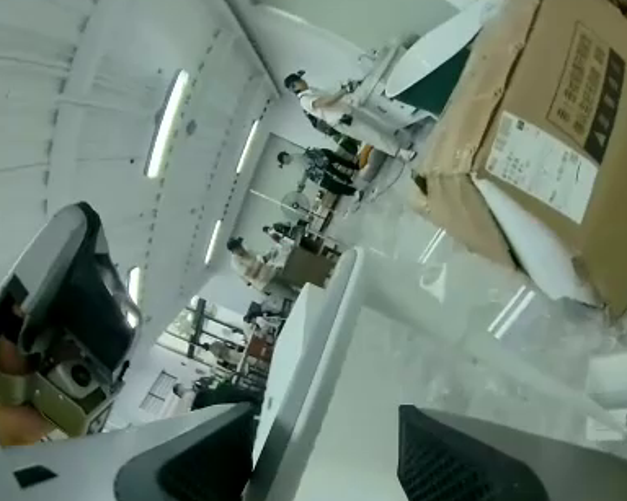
Work out how far the surface at <307, 296> is from the surface at <368, 183>. Answer in feet. Tell me briefly. Straight line: 10.0 feet.
Seen from the camera, which is farther off, the surface at <368, 183> or the surface at <513, 387>? Tell me briefly. It would be the surface at <368, 183>.
What's the distance to the surface at <307, 296> from the camera position (feet)? Tell me briefly. The surface at <307, 296> sits about 5.4 feet away.
Is it the case that the surface at <147, 85> lies farther from the camera than the surface at <123, 310>? (yes/no) Yes
Is the distance from the camera to the surface at <523, 164> smaller than the distance from the camera to the surface at <353, 108>? (yes/no) Yes
